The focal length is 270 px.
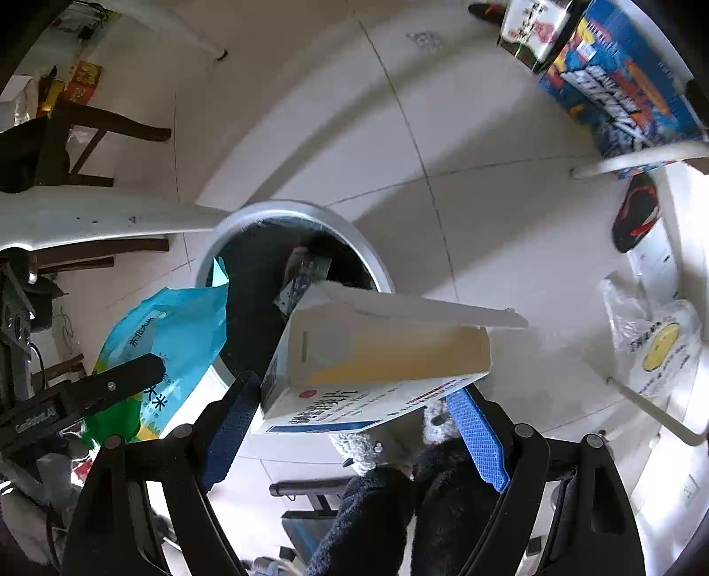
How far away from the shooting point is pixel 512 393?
46.9 centimetres

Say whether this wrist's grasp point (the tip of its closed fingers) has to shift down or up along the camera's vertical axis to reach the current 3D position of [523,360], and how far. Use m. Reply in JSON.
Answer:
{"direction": "down", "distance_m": 0.080}

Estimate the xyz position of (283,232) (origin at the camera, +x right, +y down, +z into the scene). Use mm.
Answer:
(-85, -84, 320)

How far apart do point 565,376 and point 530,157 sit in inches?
17.65

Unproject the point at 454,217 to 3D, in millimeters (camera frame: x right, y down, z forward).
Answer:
(179, -148, 443)

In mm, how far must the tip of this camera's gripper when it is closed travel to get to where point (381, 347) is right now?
58

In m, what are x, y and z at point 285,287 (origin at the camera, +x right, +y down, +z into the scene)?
(-0.106, -0.021, 0.421)

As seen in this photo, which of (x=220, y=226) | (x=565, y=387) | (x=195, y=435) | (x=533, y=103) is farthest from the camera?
(x=565, y=387)

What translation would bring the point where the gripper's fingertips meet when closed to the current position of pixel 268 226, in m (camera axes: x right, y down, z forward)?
(-0.093, -0.118, 0.152)

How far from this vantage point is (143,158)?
1.952 feet

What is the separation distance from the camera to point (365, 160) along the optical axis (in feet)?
1.510

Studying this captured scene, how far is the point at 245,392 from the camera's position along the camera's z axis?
3.79 inches

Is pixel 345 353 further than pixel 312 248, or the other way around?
pixel 312 248

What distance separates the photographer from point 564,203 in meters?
0.381

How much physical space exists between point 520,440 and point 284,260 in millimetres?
402

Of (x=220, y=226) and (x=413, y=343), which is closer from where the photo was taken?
(x=413, y=343)

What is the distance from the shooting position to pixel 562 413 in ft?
1.456

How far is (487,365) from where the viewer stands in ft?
0.279

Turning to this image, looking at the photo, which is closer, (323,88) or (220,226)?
(220,226)

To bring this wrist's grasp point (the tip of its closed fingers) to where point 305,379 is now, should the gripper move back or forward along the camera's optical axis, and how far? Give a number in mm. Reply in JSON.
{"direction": "back", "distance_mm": 58}

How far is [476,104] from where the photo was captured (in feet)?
1.266

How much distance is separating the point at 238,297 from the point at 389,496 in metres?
0.410

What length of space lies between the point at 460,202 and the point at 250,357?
42.2 centimetres

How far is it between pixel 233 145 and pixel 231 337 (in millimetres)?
461

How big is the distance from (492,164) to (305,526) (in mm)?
972

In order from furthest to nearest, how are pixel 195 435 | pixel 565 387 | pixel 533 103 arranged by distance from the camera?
pixel 565 387 → pixel 533 103 → pixel 195 435

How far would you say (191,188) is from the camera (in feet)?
1.845
